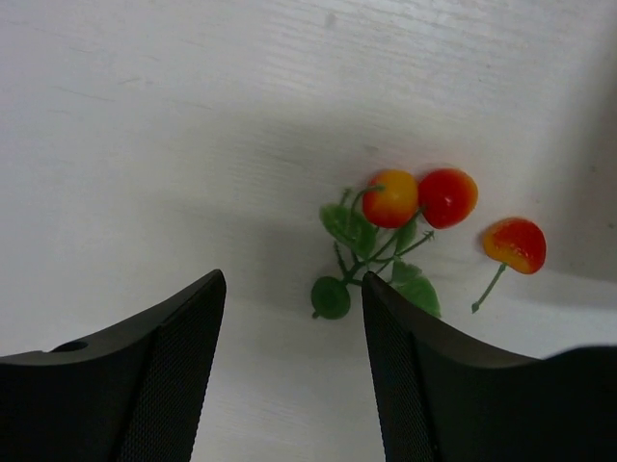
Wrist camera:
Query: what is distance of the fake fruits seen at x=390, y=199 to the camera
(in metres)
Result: about 0.16 m
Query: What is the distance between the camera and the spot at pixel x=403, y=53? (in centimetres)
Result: about 15 cm
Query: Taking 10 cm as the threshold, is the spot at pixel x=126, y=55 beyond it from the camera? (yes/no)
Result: yes
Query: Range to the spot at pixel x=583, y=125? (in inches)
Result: about 6 in
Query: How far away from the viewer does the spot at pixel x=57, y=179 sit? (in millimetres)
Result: about 186 mm
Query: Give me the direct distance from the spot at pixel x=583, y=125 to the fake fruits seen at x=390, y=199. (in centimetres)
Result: about 8 cm
